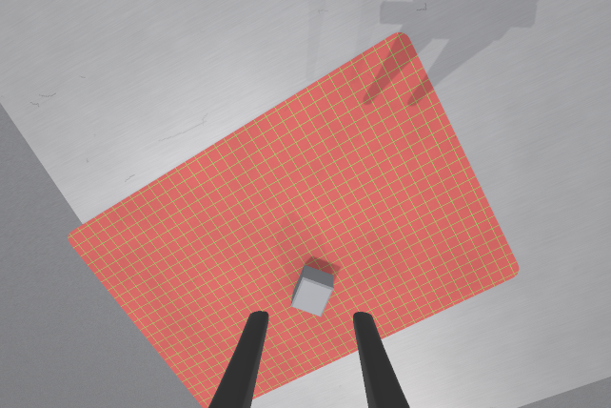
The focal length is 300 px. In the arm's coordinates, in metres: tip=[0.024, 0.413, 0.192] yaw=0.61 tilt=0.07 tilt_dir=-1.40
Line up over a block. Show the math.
Block: at (312, 291)
Where the gripper would land: (318, 188)
Error right in the picture ≈ -0.003 m
Error up in the picture ≈ -0.081 m
Picture right, in the arm's axes = (cos(yaw), sin(yaw)) = (cos(0.61), sin(0.61)) = (0.820, 0.573)
Picture up, in the arm's axes = (-sin(yaw), cos(yaw)) = (-0.573, 0.820)
Move = error right × picture right + error up × picture up = -0.003 × (0.820, 0.573) + (-0.081) × (-0.573, 0.820) = (0.044, -0.068) m
Goal = tip + move = (0.024, 0.413) + (0.044, -0.068) = (0.068, 0.345) m
Length of the move = √(0.044² + (-0.068)²) = 0.081 m
Lined up before the move (within 0.02 m)? 0.081 ≥ 0.02, so no
